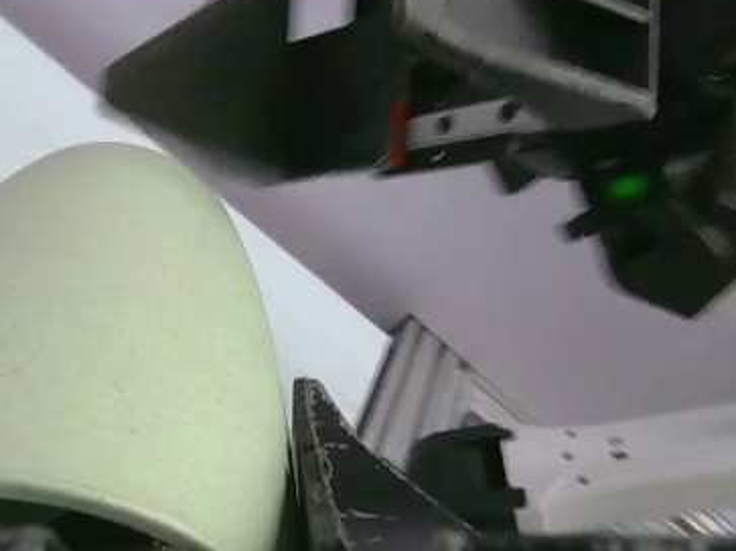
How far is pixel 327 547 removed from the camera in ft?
0.238

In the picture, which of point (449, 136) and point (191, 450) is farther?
point (449, 136)

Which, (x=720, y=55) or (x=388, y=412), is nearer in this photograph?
(x=720, y=55)

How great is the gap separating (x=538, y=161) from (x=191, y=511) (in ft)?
0.871

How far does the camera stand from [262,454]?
89 millimetres

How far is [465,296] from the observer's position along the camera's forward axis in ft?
2.721

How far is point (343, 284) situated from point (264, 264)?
12.9 cm

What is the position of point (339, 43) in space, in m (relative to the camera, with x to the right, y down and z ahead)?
(-0.010, -0.078, 0.271)

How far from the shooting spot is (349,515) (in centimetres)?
8.3

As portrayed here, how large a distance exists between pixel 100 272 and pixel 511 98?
0.128 meters

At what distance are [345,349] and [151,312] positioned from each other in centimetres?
65.5

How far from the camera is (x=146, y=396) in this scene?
0.260 feet

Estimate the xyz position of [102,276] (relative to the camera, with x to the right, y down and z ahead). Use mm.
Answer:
(-33, 0, 95)

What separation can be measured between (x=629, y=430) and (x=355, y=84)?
325mm

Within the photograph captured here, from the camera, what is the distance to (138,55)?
22.1cm

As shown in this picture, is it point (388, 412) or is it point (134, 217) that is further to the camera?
point (388, 412)

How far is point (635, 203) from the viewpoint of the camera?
0.321 metres

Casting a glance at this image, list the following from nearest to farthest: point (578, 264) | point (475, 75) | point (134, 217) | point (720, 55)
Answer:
point (134, 217) < point (475, 75) < point (720, 55) < point (578, 264)

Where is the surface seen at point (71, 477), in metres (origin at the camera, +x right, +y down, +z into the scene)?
(-0.026, 0.018, 0.067)

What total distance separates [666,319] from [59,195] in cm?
76.0

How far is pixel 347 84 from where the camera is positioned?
0.265 m

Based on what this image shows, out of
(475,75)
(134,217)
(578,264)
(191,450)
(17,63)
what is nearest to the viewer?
(191,450)

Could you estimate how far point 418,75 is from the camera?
26.1cm
